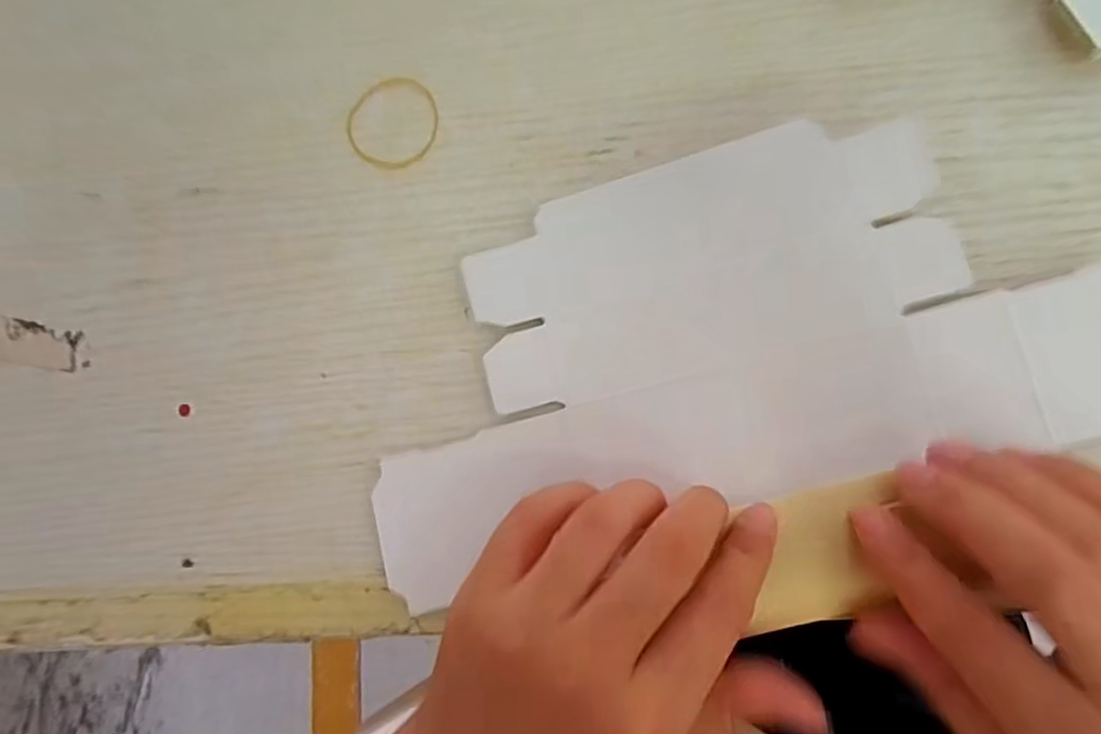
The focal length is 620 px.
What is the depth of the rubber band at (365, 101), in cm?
23.3
